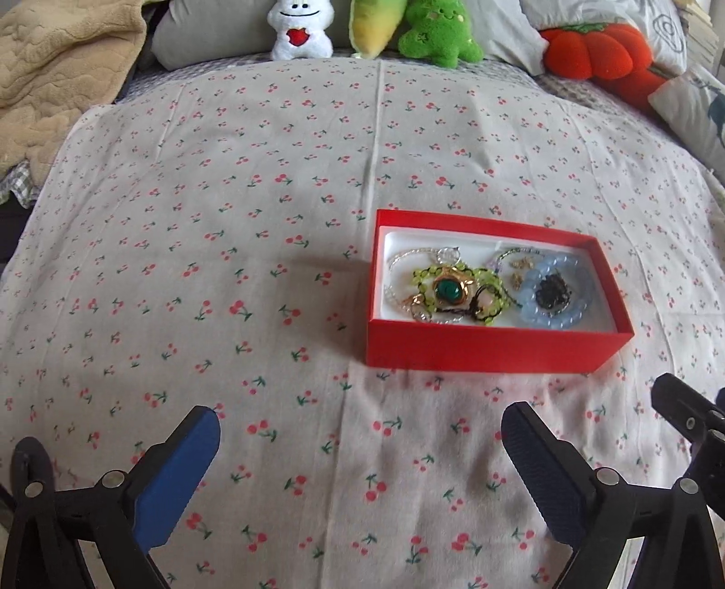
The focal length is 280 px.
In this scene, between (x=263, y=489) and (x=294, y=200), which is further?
(x=294, y=200)

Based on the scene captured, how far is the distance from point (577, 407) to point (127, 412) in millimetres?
327

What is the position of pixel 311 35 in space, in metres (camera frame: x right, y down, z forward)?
(-0.096, -0.500, 0.464)

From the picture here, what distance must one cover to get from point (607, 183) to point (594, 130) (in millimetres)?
125

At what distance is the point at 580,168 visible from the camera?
0.354 meters

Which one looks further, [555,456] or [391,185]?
[391,185]

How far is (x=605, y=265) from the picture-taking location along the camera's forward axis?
0.205 metres

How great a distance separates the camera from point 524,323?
20.0 centimetres

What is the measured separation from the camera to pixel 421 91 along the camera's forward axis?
38.0 cm

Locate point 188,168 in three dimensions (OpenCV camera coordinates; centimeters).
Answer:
(-20.7, -16.2, 33.4)

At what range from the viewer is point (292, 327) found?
0.749ft

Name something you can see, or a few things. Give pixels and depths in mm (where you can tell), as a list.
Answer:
- orange pumpkin cushion (594, 52)
- pale blue bead bracelet (538, 312)
- green plush toy (437, 32): 448 mm
- green stone (448, 291): 199 mm
- cherry-print bedspread (254, 217): 289 mm
- green bead bracelet (491, 290)

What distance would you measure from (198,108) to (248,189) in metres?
0.224

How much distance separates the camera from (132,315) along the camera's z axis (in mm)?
231

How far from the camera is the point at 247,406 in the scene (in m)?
0.199

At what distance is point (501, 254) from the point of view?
0.231 meters

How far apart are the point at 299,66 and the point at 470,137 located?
0.277 meters

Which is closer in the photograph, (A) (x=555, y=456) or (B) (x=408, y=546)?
(A) (x=555, y=456)
